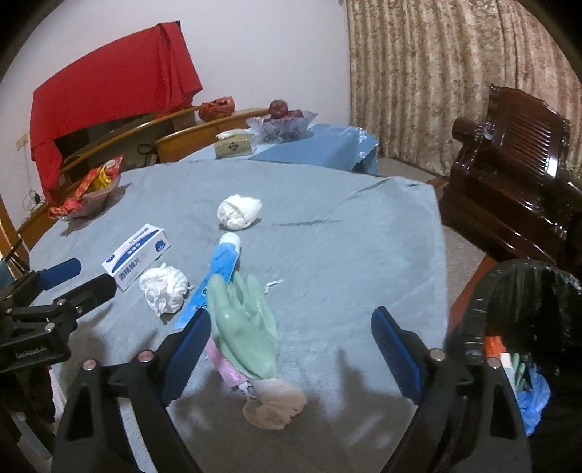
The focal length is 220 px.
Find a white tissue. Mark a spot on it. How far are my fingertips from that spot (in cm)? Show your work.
Where the fingertips would meet: pixel (293, 310), depth ≈ 12.9 cm
White tissue: pixel (237, 212), depth ≈ 29.2 cm
Ahead = object depth − fingertip depth = 29.2 − 12.9 = 16.3 cm
Right of the fingertips ≈ -7.3 cm
Down from the fingertips ≈ -8.4 cm
Distance = √(ahead² + right² + down²) = √(16.3² + (-7.3)² + (-8.4)²) = 19.7 cm
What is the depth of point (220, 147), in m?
0.597
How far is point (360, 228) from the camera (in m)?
0.281
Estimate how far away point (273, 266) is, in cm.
24.6
